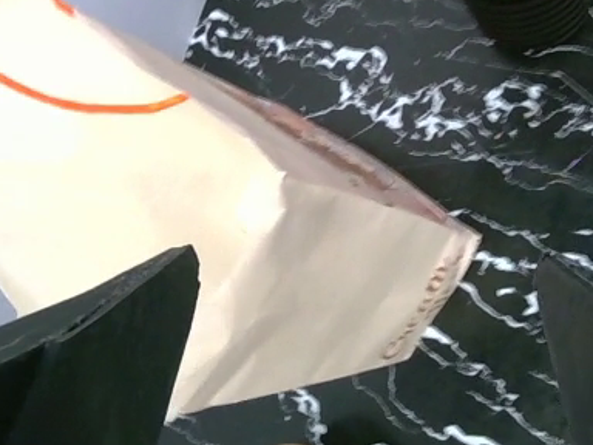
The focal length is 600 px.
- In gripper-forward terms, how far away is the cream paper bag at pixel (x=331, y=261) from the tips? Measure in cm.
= 6.6
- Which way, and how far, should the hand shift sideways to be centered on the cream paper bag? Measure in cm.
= left: 1.7
